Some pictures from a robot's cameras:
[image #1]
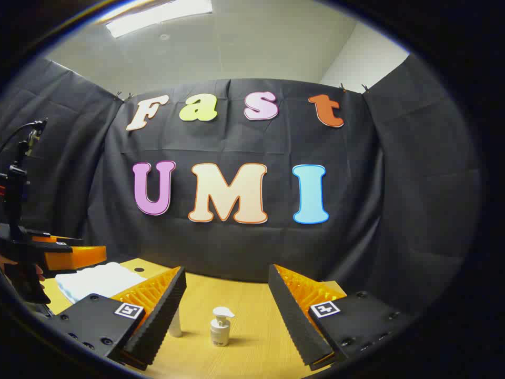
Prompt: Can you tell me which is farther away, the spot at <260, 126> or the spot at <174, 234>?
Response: The spot at <260, 126> is further.

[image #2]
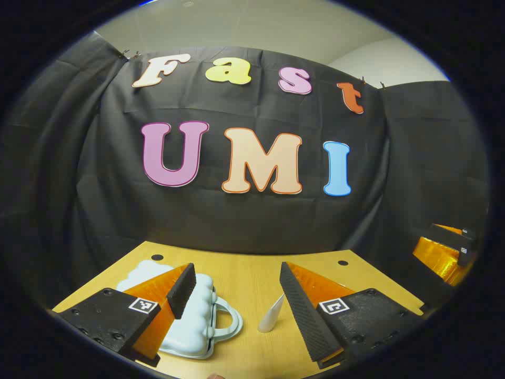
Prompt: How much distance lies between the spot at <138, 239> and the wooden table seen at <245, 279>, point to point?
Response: I'd say 22.0 inches.

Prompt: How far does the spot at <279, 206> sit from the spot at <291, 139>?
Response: roughly 12.7 inches

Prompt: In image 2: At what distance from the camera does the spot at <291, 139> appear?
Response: Depth: 26.5 inches.

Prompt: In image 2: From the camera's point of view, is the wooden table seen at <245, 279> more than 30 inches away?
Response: no

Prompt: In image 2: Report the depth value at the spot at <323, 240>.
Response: 28.5 inches or so.

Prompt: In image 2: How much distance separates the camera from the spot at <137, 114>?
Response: That's 22.6 inches.

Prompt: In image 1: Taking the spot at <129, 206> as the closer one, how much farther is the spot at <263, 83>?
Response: By about 9.3 inches.

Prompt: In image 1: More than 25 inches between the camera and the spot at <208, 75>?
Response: yes

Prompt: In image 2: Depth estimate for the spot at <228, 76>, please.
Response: 24.6 inches, roughly.

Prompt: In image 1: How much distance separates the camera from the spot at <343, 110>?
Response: 33.1 inches from the camera.

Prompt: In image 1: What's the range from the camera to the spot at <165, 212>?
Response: That's 30.0 inches.

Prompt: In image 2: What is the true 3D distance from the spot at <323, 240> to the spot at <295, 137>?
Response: Approximately 21.5 inches.

